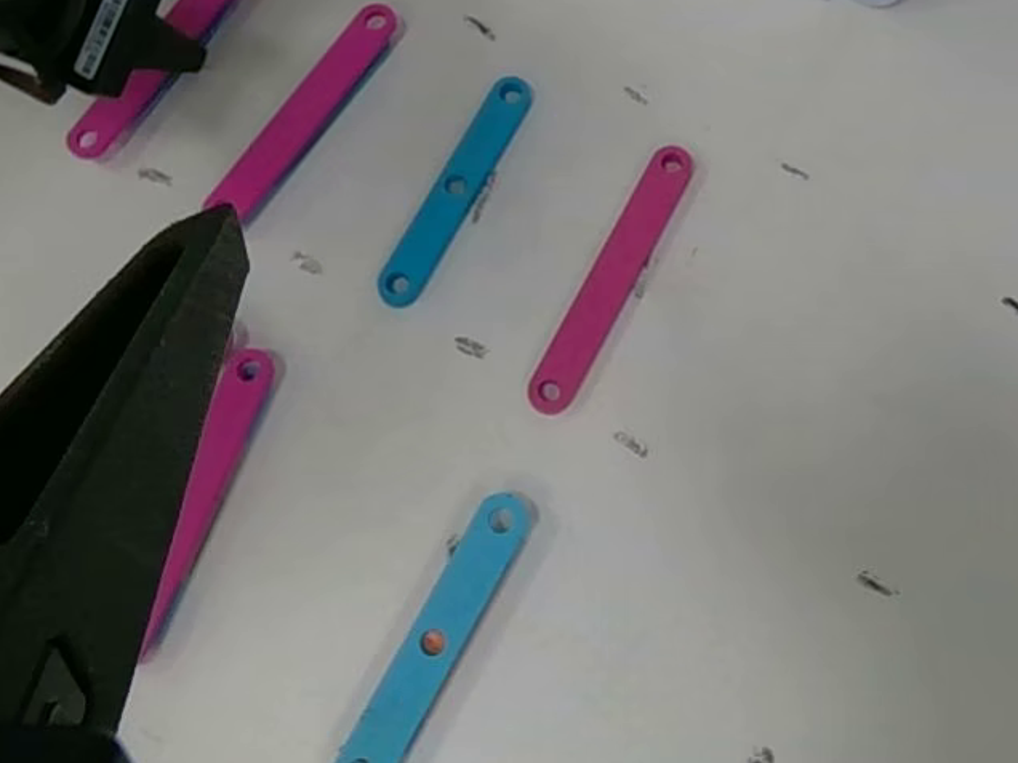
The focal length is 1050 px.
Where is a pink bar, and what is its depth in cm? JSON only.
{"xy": [653, 203], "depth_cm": 44.2}
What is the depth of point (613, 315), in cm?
42.6
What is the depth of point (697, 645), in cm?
38.2
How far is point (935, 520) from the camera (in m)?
0.392
